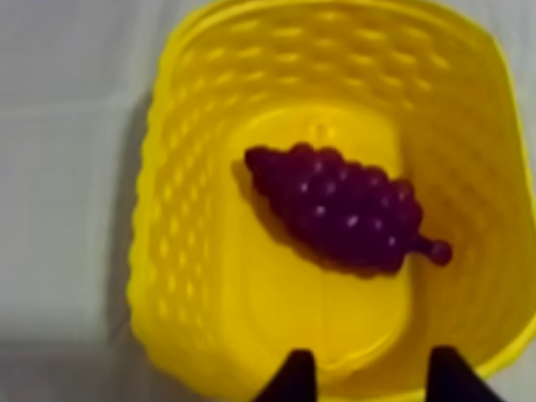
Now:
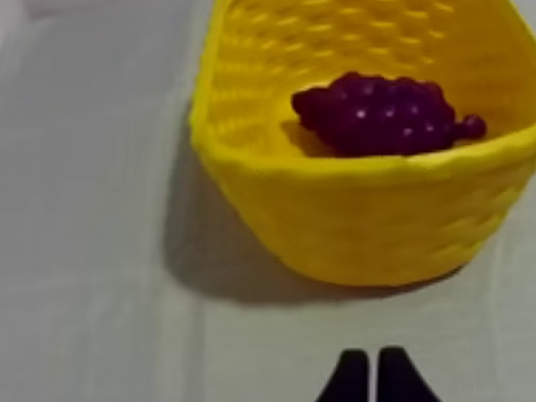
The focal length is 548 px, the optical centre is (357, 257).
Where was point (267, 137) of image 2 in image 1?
[215, 197]
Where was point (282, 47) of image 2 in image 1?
[241, 77]
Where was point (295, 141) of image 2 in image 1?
[246, 195]
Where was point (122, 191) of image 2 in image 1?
[62, 235]
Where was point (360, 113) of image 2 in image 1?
[319, 213]
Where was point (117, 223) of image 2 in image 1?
[60, 279]
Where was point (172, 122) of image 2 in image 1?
[115, 142]
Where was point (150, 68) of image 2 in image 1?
[93, 50]
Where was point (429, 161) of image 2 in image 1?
out of view
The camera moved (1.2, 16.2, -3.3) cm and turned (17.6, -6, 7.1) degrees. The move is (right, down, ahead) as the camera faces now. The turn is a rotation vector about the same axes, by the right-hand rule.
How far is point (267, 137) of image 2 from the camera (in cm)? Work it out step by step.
Same point in image 1: (215, 197)
Lens distortion: small
Without the rotation = (215, 197) rotated by (-17.6, 6, -7.1) degrees = (277, 381)
Shift in y = 381 - 137 = 244 px
Pixels from centre = 381 - 257 = 124 px
Depth = (focal length * move down - pixels from centre * move ahead) / shift = (548 * 16.2 - 124 * (-3.3)) / 244 = (8877.6 - (-409.2)) / 244 = 9286.8 / 244 = 38.1 cm
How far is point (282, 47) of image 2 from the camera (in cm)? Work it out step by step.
Same point in image 1: (241, 77)
Lens distortion: too large to triangulate
Estimated depth ≈ 39.9 cm
